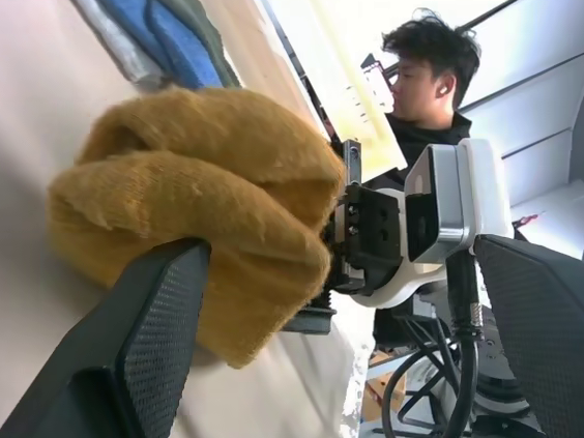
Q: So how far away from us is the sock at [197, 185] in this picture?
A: 10.0 centimeters
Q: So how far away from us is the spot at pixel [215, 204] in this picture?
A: 10.0 centimeters
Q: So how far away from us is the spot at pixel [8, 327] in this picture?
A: 11.7 centimeters
